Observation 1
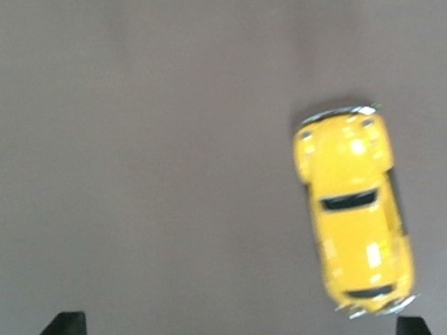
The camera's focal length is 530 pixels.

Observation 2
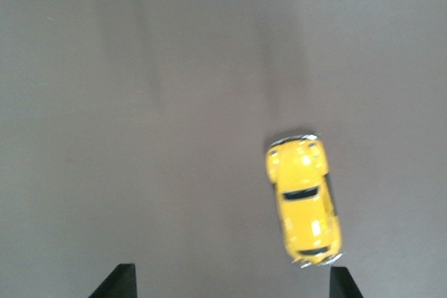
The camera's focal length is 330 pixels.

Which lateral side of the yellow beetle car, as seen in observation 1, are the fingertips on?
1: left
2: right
1
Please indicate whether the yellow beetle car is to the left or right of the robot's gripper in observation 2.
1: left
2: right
2
